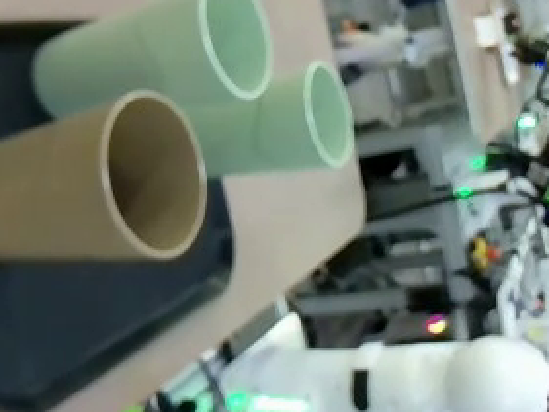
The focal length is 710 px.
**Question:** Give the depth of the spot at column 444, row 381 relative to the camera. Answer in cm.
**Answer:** 86.2 cm.

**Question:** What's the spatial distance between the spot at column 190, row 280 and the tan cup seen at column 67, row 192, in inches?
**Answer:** 12.3 in.

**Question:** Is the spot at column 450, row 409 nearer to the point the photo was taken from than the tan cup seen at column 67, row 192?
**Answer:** No.

